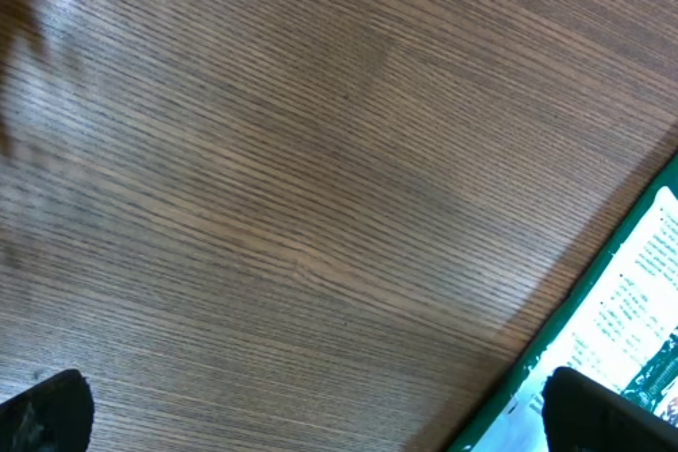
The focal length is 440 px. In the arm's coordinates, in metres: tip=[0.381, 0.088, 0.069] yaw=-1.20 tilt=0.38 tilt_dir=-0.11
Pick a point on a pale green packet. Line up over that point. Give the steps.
Pale green packet: at (659, 289)
Going straight down, the gripper lands at: (280, 297)
Error right in the image ≈ 0.178 m
Error up in the image ≈ -0.001 m
Image right, in the arm's axes = (cos(yaw), sin(yaw)) = (cos(-1.20), sin(-1.20)) = (0.362, -0.932)
Image up, in the arm's axes = (-sin(yaw), cos(yaw)) = (0.932, 0.362)
Move = error right × image right + error up × image up = 0.178 × (0.362, -0.932) + (-0.001) × (0.932, 0.362) = (0.064, -0.166) m
Goal = tip + move = (0.381, 0.088) + (0.064, -0.166) = (0.445, -0.078) m
Length of the move = √(0.064² + (-0.166)²) = 0.178 m
Already lined up (within 0.02 m)? 0.178 ≥ 0.02, so no
